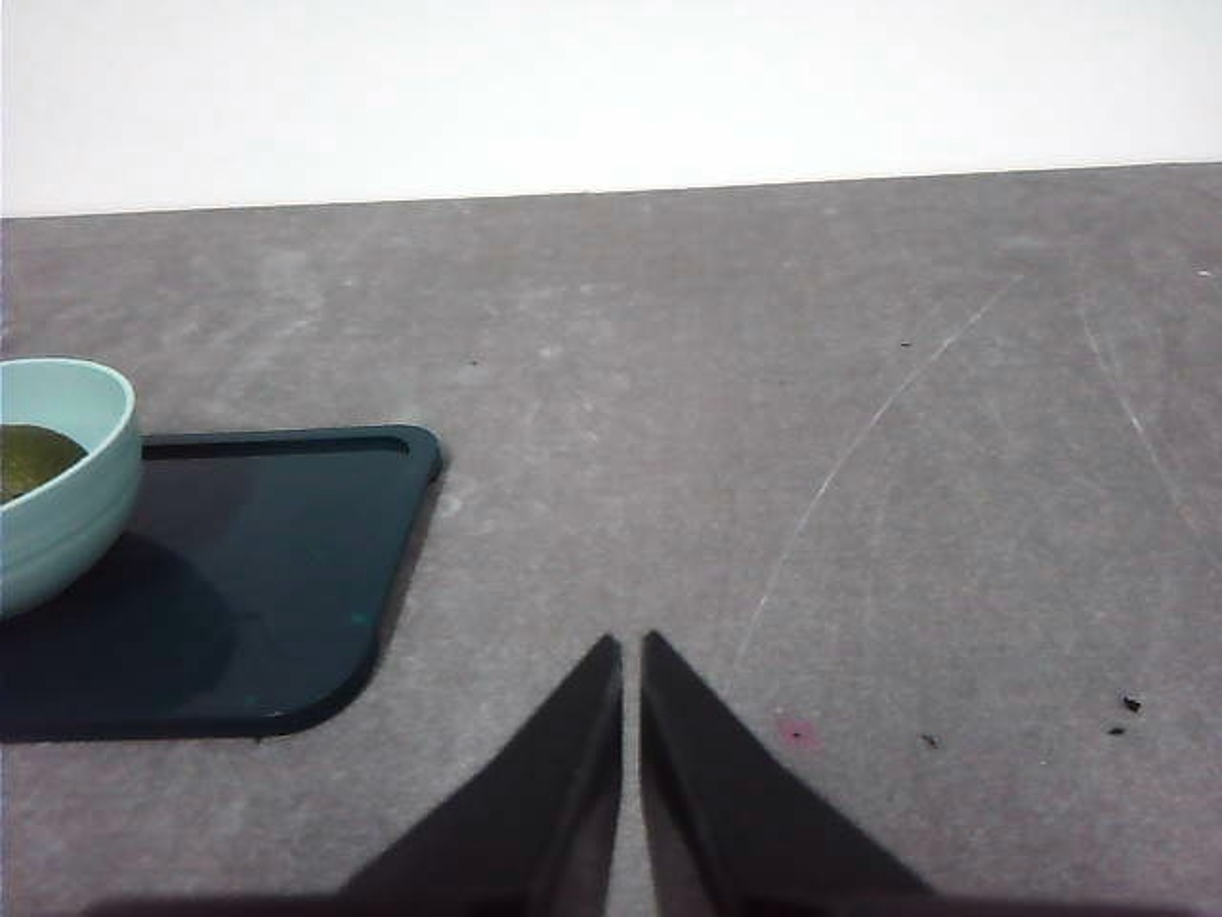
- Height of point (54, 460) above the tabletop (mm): 50
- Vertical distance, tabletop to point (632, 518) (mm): 0
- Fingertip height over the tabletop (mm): 115
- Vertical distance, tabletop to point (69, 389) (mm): 53
